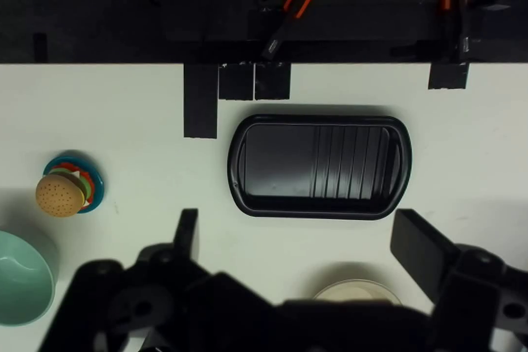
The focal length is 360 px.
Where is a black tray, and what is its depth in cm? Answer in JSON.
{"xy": [320, 166], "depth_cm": 53.8}
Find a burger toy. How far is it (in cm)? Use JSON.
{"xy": [70, 187], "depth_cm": 51.6}
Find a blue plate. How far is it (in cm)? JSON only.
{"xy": [81, 163], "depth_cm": 55.1}
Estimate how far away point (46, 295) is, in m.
0.573
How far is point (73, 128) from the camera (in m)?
0.547
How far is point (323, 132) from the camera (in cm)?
52.1
